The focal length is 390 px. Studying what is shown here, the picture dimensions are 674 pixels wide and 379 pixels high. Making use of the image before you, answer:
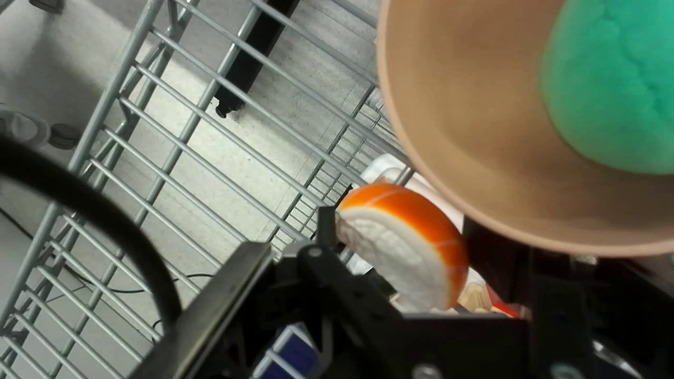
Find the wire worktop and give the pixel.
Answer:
[108, 100]

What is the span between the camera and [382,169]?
581mm

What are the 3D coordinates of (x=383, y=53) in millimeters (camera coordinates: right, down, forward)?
(13, -40, 111)

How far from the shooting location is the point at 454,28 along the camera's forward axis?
4.94 inches

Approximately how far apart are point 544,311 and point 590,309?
41mm

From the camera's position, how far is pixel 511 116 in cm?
13.6

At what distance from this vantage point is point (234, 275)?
109 millimetres

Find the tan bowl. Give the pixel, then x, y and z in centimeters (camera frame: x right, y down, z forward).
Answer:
(463, 131), at (4.3, -2.0, 13.3)

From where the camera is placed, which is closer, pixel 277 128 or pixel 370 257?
pixel 370 257

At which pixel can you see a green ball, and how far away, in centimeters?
(614, 90), 10.6 centimeters

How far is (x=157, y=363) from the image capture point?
0.08 metres

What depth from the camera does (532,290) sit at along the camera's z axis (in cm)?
9.6

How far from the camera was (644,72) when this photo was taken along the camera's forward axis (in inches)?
3.92

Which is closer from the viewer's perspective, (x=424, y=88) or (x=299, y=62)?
(x=424, y=88)

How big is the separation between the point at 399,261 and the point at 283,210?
0.84m

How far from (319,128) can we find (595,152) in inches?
32.09

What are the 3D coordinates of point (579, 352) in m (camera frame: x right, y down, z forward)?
(0.046, 0.031, 0.074)

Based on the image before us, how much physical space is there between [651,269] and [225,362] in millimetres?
121

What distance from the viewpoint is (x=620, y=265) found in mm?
113

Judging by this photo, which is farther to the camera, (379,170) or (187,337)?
(379,170)
